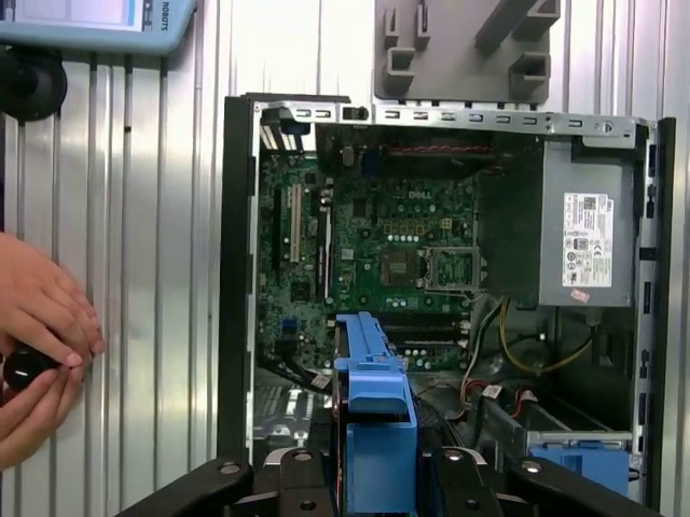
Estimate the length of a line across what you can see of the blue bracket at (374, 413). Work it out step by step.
Physical span ≈ 2.0 cm
Endpoints: (349, 416), (412, 410)
Apparent span = √((412 - 349)² + (416 - 410)²) = 63 px
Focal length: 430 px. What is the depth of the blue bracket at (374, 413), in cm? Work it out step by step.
Distance = focal length × physical span / apparent span = 430 × 2.0 / 63 = 13.7 cm
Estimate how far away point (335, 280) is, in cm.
48.5
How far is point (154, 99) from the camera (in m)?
0.49
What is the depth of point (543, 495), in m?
0.10
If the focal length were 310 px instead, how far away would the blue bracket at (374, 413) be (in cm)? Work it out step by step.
Distance = focal length × physical span / apparent span = 310 × 2.0 / 63 = 9.8 cm
